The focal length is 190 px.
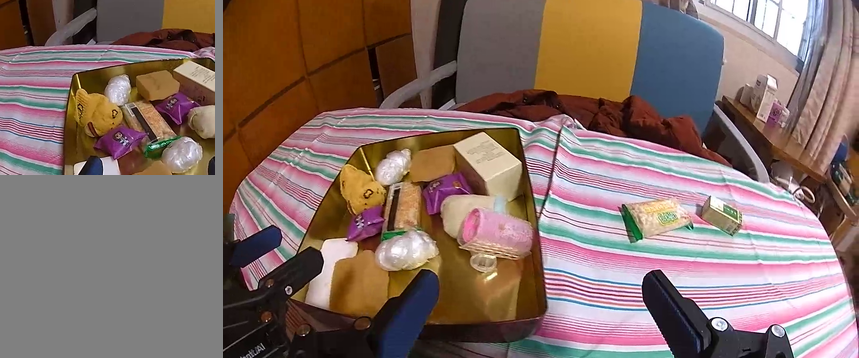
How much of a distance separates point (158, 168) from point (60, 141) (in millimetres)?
172

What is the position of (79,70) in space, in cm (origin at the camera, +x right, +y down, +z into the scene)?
(-7.0, -4.1, 46.8)

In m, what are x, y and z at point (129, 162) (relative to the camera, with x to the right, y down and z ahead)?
(0.027, 0.099, 0.240)

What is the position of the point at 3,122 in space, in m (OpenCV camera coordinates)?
(-0.221, 0.065, 0.353)

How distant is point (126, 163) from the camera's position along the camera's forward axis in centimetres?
23.9

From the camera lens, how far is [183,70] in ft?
1.019

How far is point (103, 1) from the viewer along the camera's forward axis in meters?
1.022

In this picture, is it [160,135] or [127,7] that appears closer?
[160,135]

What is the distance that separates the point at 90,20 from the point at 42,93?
2.297 ft

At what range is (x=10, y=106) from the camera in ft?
1.291

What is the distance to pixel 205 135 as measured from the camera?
22.8 centimetres

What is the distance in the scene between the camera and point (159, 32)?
0.719m

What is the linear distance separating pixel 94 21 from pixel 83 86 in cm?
86.0

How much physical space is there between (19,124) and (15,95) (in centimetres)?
10.8

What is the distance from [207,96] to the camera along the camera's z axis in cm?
27.3

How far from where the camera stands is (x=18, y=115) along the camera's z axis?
0.365m

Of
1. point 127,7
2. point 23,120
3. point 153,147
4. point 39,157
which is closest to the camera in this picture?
point 153,147

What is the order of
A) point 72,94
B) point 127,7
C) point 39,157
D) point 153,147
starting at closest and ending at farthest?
point 153,147
point 39,157
point 72,94
point 127,7

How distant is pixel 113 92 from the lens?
1.005 feet

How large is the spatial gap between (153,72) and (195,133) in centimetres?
14.5

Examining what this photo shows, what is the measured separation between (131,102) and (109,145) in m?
0.100

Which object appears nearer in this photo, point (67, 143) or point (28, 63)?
point (67, 143)

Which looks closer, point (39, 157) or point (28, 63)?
point (39, 157)
